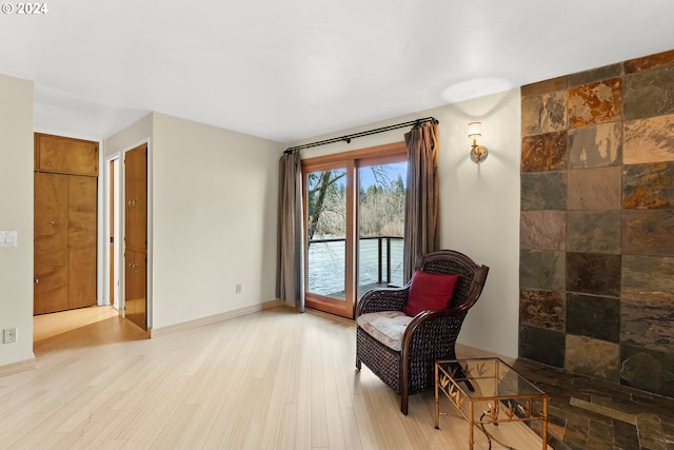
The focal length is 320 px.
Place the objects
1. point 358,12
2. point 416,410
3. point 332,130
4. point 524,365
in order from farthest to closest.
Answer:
point 332,130
point 524,365
point 416,410
point 358,12

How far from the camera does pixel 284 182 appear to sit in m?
4.55

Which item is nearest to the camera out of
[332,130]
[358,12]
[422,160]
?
[358,12]

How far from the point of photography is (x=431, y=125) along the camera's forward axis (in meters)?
3.20

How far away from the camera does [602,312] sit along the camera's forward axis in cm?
242

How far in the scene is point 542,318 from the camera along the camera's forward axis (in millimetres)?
2664

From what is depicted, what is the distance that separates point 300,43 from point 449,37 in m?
0.95

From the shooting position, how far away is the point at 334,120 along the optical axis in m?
3.69

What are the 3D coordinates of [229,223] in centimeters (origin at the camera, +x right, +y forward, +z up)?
(-138, 408, 1)

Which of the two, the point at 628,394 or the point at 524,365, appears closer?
the point at 628,394

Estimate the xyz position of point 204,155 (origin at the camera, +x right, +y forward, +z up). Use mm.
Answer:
(-1581, 3812, 831)

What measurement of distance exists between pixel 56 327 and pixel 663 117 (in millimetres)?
6012

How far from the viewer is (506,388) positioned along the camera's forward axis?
1.75m

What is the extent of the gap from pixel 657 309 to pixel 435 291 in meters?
1.49

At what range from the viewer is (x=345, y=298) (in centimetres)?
411

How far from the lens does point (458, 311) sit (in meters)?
2.24

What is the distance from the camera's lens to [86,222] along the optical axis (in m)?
4.51

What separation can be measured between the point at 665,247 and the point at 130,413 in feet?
12.4

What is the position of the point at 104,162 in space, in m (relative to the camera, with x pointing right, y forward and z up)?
(-3.39, 4.65, 0.91)

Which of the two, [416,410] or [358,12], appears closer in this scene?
[358,12]

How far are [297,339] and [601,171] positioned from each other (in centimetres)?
309

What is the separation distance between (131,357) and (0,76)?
99.4 inches

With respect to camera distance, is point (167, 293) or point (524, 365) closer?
point (524, 365)
